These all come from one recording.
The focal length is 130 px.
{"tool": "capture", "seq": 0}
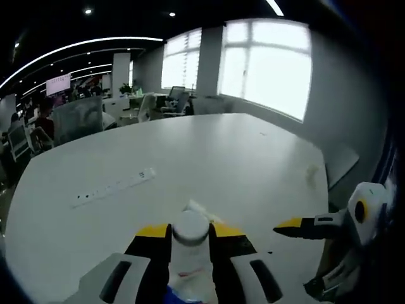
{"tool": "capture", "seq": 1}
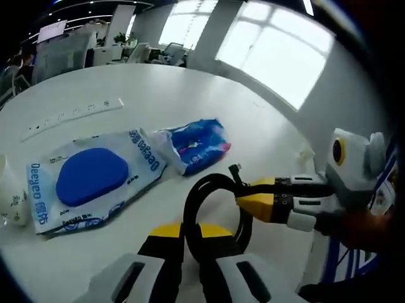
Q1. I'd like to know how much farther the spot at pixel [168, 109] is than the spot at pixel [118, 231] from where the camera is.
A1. 17.9 cm

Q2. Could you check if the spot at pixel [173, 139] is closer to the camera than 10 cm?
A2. no

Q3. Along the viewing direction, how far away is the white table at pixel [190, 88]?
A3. 42.8 cm

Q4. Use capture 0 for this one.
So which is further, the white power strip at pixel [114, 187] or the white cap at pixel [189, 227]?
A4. the white power strip

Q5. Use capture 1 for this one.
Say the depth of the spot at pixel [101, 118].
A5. 21.9 cm

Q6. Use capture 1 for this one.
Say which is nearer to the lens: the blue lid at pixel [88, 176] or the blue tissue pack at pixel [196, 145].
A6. the blue lid

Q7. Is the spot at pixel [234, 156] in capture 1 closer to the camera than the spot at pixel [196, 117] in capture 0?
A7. yes

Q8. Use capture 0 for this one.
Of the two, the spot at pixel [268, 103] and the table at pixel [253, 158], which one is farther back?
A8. the spot at pixel [268, 103]

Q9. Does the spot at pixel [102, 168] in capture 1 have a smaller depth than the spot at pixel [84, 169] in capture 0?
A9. yes

